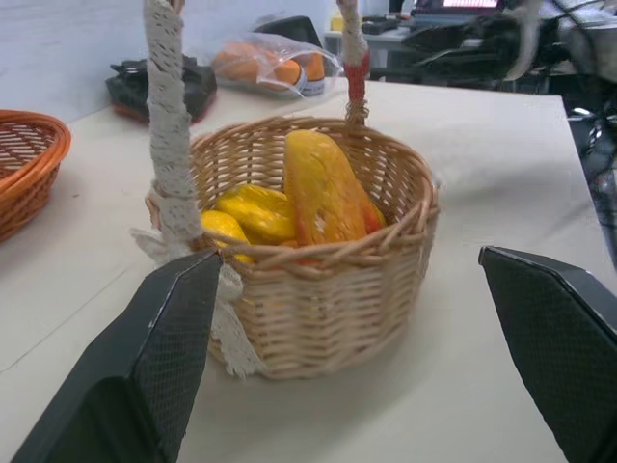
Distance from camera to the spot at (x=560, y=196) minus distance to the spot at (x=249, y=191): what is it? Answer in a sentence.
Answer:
From the viewpoint, the spot at (x=560, y=196) is farther than the spot at (x=249, y=191) by approximately 111 millimetres.
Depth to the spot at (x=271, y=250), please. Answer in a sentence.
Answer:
The z-distance from the camera to the spot at (x=271, y=250) is 178 millimetres.
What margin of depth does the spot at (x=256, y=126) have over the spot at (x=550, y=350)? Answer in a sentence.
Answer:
The distance from the camera to the spot at (x=256, y=126) exceeds that to the spot at (x=550, y=350) by 263 millimetres.
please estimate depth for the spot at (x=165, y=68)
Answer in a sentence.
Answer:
The spot at (x=165, y=68) lies at roughly 141 millimetres from the camera.
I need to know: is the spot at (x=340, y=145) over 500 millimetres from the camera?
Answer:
Nope
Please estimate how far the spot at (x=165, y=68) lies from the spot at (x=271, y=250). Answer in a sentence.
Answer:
As the crow flies, the spot at (x=165, y=68) to the spot at (x=271, y=250) is 87 millimetres.
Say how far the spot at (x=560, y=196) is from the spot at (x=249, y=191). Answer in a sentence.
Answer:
The straight-line distance between the spot at (x=560, y=196) and the spot at (x=249, y=191) is 348 millimetres.
